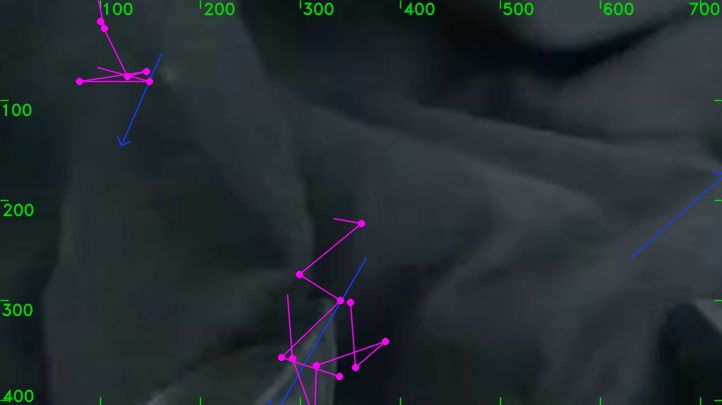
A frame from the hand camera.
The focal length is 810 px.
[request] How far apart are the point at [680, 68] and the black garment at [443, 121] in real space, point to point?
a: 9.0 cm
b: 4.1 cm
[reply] b
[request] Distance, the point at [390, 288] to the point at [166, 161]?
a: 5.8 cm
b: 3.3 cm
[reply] b
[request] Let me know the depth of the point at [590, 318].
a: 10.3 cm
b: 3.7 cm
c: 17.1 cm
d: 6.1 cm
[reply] a
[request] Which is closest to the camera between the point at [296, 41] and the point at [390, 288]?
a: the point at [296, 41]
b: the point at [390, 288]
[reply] b
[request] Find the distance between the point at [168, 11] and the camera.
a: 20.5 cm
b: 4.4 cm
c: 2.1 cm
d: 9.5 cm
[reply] d
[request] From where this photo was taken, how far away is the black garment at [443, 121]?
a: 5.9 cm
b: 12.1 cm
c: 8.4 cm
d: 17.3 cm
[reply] b
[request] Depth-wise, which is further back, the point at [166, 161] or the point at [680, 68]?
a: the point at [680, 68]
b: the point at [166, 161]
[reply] a
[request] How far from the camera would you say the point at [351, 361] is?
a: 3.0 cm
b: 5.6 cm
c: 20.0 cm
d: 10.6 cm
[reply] d
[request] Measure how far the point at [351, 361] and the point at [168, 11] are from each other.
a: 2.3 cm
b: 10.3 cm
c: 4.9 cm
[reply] c
